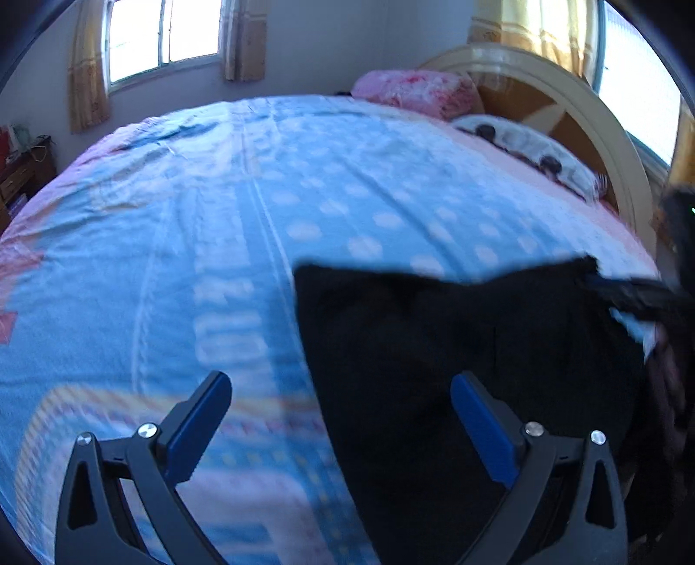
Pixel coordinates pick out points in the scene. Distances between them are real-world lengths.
distance from the spot at pixel 503,211 to the spot at pixel 264,160 is roughly fifteen inches
The spot at pixel 515,166 appears at a camera distance of twenty-three inches.
The spot at pixel 503,211 has a depth from the camera of thirteen inches.
In this image, the depth of the spot at pixel 172,392 is roughly five inches.
From the look of it, the spot at pixel 233,249 is nine inches from the camera.
The depth of the spot at pixel 125,253 is eight inches.
The depth of the spot at pixel 264,160 is fourteen inches.
The z-distance from the camera to the spot at pixel 252,325 is seven inches.
